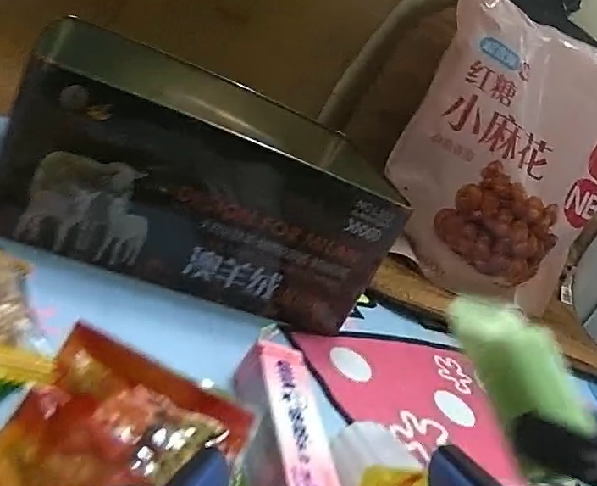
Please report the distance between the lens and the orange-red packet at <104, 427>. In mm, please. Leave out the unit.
178
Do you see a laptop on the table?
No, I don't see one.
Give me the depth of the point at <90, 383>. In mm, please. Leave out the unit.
189
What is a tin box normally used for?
It is normally used for storing and protecting things.
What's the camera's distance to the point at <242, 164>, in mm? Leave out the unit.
281
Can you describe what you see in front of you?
I see a tabletop with a blue and pink patterned cover, holding a dark tin with sheep on it, a pink snack bag, a shiny orange-red packet, a slim pink box and a blurry light-green object.
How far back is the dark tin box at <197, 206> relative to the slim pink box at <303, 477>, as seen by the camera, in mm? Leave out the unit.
83
